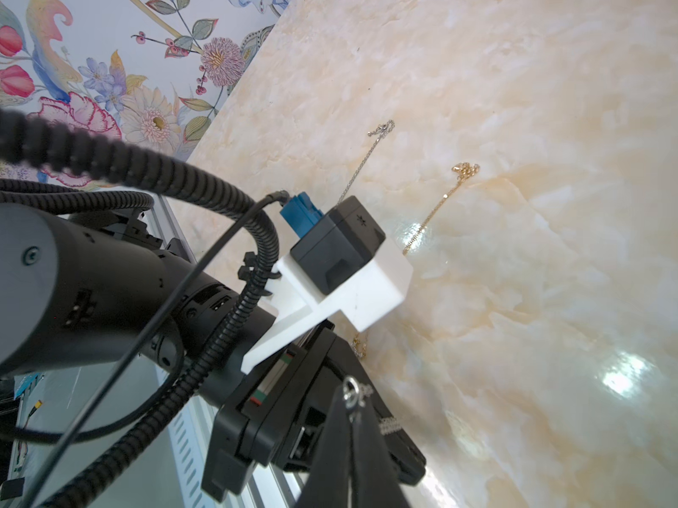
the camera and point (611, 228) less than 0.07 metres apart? no
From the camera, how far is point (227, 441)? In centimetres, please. 12.2 centimetres
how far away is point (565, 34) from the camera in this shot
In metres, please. 0.223 metres
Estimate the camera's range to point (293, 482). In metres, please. 0.240 metres
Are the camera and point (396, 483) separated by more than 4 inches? no
